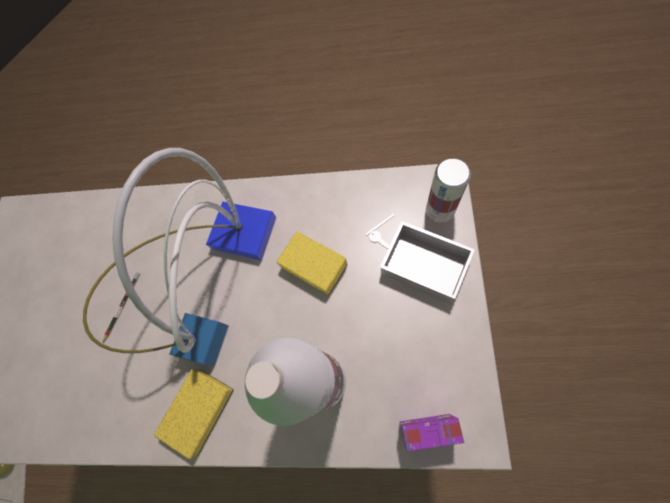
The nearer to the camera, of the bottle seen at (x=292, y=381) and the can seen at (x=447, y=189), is the bottle.
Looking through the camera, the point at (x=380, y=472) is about 135.1 cm away.
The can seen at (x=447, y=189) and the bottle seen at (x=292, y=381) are 36.7 cm apart.
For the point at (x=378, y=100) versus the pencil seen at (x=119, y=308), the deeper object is the point at (x=378, y=100).
